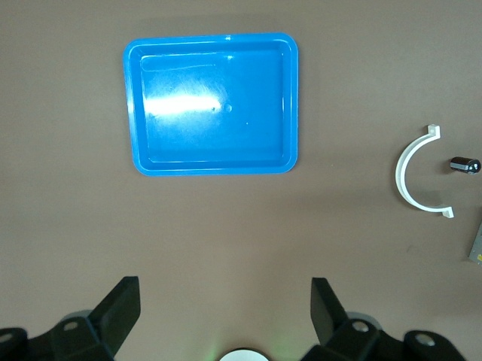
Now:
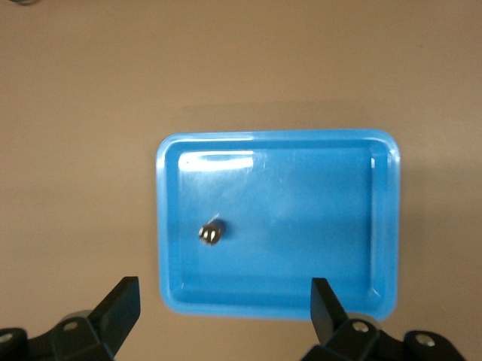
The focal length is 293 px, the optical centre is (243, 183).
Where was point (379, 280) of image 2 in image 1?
[288, 145]
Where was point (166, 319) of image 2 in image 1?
[140, 186]
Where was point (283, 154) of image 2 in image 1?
[219, 56]
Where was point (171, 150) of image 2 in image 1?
[133, 53]
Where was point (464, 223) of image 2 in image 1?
[346, 104]
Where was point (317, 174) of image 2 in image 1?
[244, 71]
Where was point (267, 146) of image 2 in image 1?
[206, 49]
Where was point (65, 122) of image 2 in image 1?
[44, 33]
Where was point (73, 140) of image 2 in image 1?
[53, 48]
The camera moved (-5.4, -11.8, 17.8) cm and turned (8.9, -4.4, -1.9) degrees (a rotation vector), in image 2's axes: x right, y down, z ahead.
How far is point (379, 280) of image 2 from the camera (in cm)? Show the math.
Same point in image 1: (288, 145)
Lens distortion: small
Corrected for the turn = (288, 145) rotated by (-8.9, 4.4, 1.9) degrees = (311, 192)
Disparity in y = 192 - 280 = -88 px
Pixels from centre = 192 - 183 = 9 px
Depth = (focal length × move down - pixels from centre × move ahead) / disparity = (293 × (-11.8) - 9 × 17.8) / (-88) = (-3457.4 - 160.2) / (-88) = -3617.6 / (-88) = 41.1 cm
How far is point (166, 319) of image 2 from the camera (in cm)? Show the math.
Same point in image 1: (140, 186)
Lens distortion: small
Corrected for the turn = (140, 186) rotated by (-8.9, 4.4, 1.9) degrees = (163, 228)
Disparity in y = 228 - 319 = -91 px
Pixels from centre = 228 - 183 = 45 px
Depth = (focal length × move down - pixels from centre × move ahead) / disparity = (293 × (-11.8) - 45 × 17.8) / (-91) = (-3457.4 - 801) / (-91) = -4258.4 / (-91) = 46.8 cm
